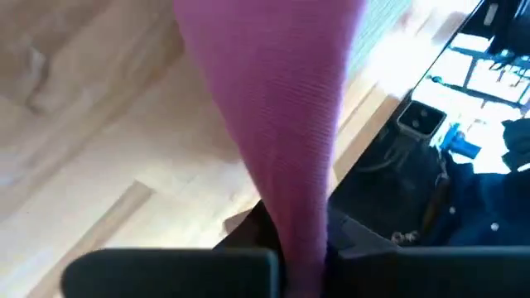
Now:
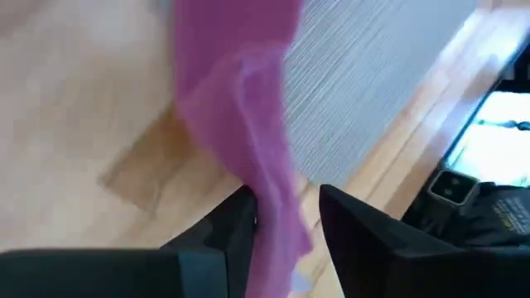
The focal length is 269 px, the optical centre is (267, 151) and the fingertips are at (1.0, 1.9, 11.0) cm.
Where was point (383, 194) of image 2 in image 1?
[354, 126]
